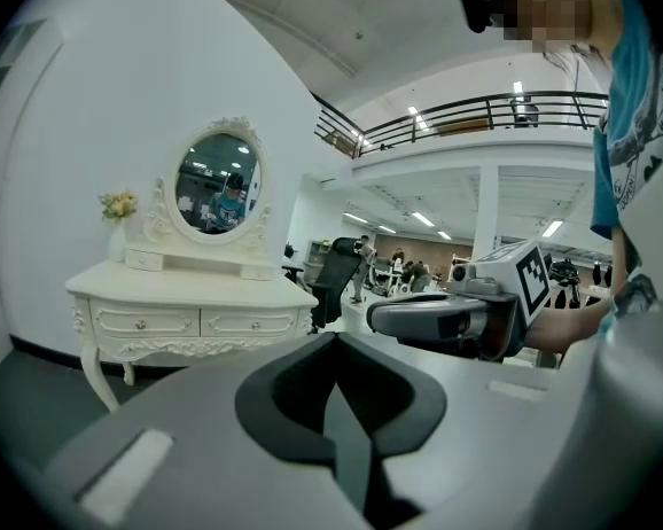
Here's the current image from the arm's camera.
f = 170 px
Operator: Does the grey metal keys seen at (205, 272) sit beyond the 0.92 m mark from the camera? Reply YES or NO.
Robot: I don't see the grey metal keys anywhere in the frame.
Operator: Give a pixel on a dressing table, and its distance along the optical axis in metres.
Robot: (182, 304), 0.45 m
